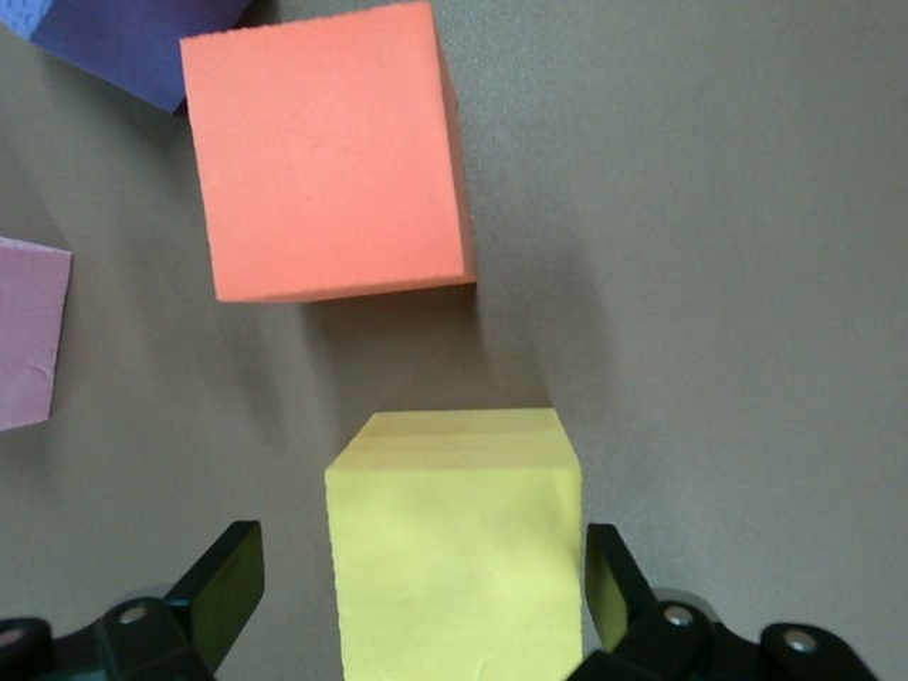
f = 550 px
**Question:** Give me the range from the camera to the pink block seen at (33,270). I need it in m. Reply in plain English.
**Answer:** In camera coordinates, the pink block seen at (33,270) has a depth of 0.180 m.

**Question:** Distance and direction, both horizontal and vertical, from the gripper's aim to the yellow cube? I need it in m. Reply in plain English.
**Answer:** The gripper is lined up with the yellow cube once it moves 0.010 m right and 0.027 m up.

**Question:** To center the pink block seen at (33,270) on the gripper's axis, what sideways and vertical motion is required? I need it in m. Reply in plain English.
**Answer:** Aligning the claw with the pink block seen at (33,270) in the tool frame takes 0.130 m left and 0.086 m up.

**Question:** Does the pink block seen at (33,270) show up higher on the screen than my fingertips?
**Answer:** Yes.

